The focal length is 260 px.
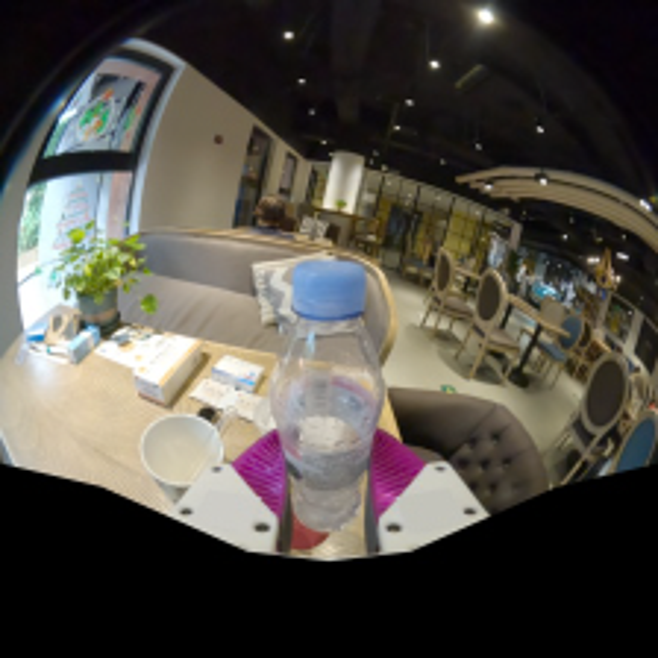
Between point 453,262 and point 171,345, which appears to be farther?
point 453,262

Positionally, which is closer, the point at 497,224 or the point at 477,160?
the point at 477,160

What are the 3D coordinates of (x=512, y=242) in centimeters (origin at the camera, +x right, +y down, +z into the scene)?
(460.2, -215.7, 498.8)

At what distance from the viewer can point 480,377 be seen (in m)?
2.186

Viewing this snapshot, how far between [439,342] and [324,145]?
16.613 ft

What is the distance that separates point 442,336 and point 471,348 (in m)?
0.414

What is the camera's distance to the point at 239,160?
2742mm

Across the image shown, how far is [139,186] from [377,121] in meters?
3.883

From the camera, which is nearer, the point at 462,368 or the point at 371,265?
the point at 371,265

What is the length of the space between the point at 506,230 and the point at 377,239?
3814 mm

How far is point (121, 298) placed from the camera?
1.029m

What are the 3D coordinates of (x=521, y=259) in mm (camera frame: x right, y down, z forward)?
(5113, -1813, 5257)

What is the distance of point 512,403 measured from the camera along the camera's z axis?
1840mm

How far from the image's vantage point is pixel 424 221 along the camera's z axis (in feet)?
18.417

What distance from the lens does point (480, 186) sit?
4.336m

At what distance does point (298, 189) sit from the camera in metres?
5.621

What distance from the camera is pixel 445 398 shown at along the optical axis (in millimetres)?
725

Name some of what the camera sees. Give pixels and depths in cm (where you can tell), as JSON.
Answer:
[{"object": "tall window", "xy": [98, 118]}, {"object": "white cup", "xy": [180, 450], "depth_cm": 22.3}, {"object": "capped water bottle", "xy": [327, 398]}, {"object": "table", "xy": [74, 427]}]
